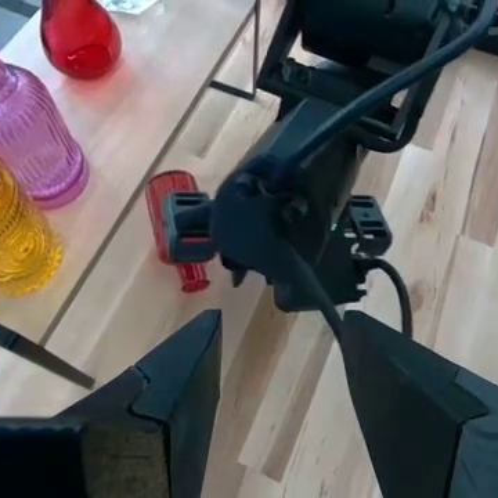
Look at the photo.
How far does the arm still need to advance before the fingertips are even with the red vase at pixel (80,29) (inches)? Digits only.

12.8

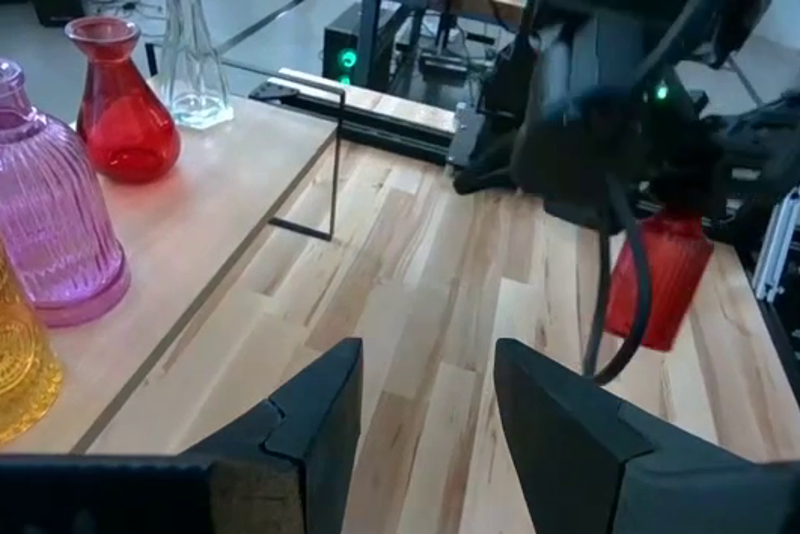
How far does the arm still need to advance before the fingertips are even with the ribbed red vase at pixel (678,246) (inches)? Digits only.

8.2

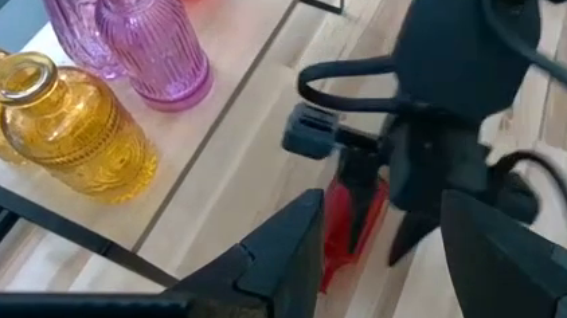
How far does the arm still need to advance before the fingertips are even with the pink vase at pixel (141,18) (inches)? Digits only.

8.4

